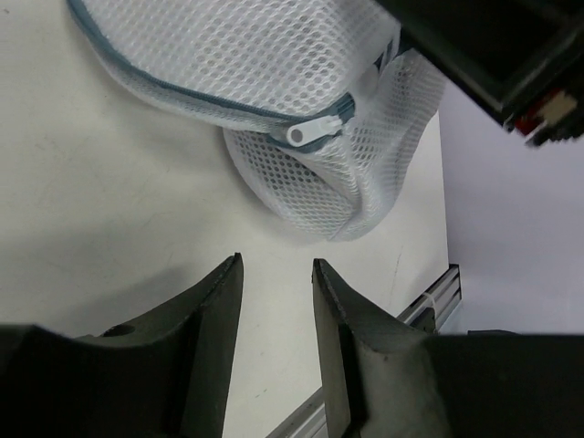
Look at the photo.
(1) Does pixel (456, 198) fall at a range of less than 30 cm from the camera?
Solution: No
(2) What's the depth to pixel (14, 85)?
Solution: 14.3 cm
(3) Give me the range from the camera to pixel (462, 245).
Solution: 67.0 cm
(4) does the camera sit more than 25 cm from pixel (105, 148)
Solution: No
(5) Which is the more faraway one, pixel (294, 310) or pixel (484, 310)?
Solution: Pixel (484, 310)
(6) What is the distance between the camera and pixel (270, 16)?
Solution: 14.3 cm
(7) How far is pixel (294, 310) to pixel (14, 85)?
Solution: 22.1 cm
